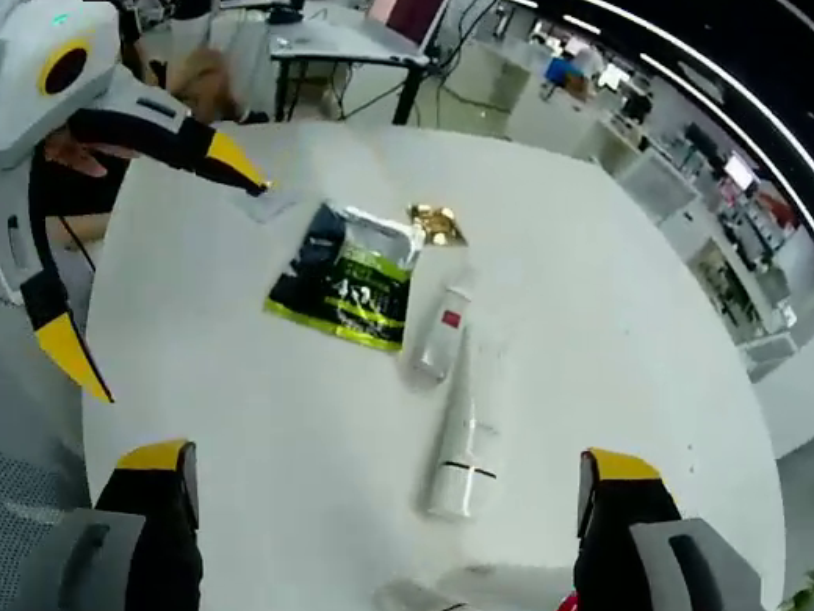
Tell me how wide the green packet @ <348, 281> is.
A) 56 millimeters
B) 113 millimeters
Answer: B
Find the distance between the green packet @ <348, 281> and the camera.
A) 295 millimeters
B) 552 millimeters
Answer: A
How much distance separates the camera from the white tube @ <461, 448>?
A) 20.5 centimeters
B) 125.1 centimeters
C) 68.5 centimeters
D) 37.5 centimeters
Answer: A
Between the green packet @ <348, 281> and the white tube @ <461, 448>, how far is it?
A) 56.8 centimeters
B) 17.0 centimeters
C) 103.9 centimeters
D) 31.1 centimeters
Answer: B
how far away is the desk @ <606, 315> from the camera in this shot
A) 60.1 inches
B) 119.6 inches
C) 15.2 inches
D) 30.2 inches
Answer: C
